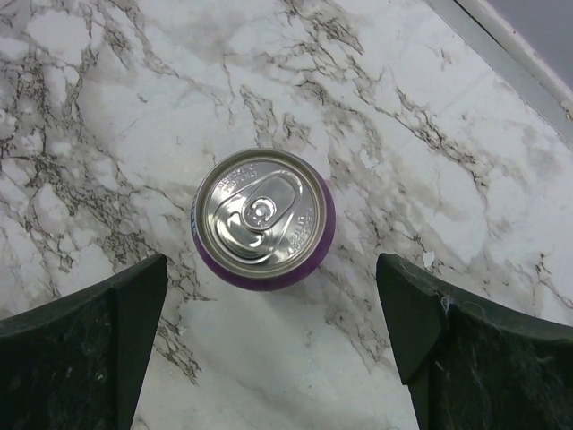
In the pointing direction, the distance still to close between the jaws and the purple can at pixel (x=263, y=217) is 11 millimeters.
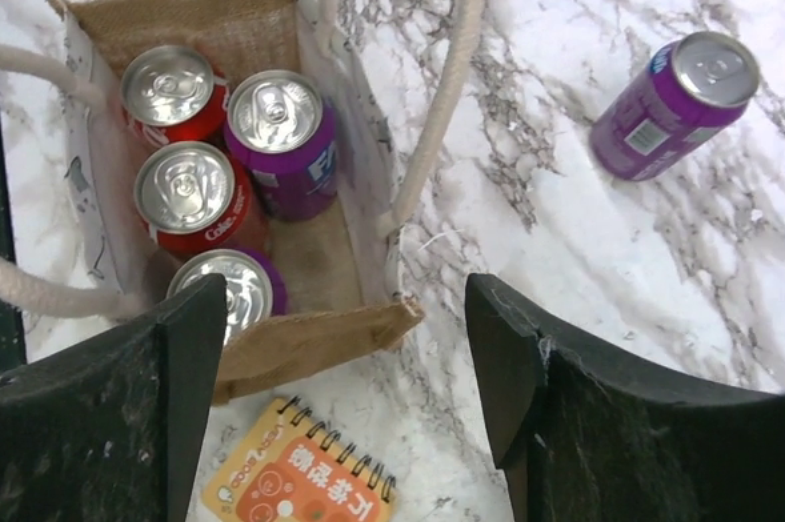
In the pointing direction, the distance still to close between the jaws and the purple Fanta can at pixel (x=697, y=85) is 180 millimeters.
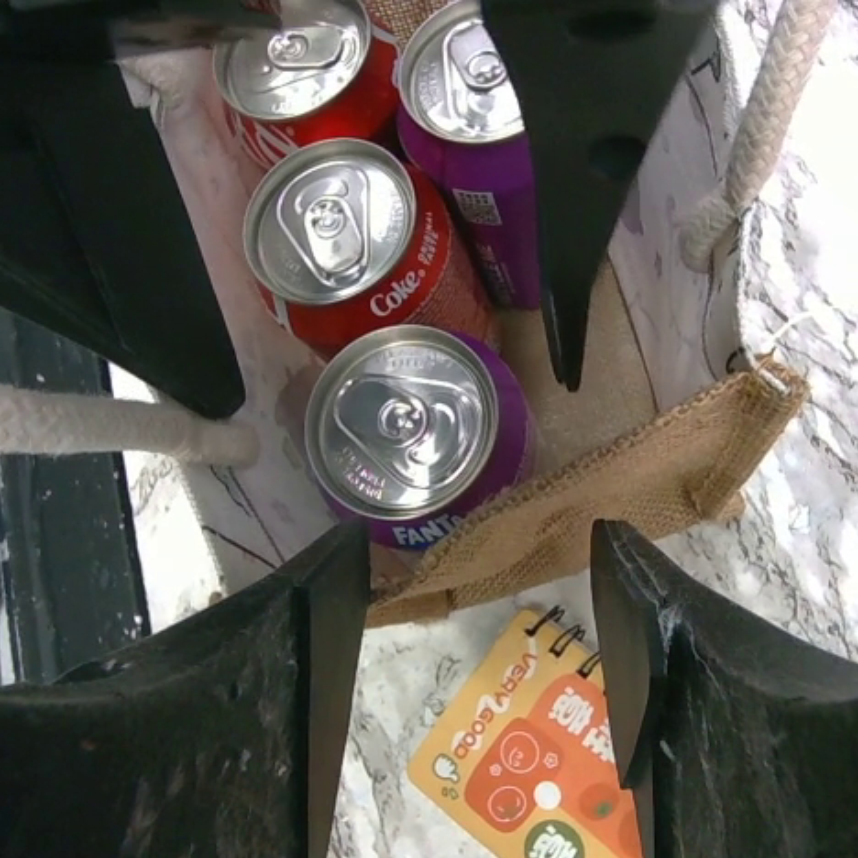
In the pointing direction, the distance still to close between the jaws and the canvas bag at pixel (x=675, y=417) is 20 millimeters.
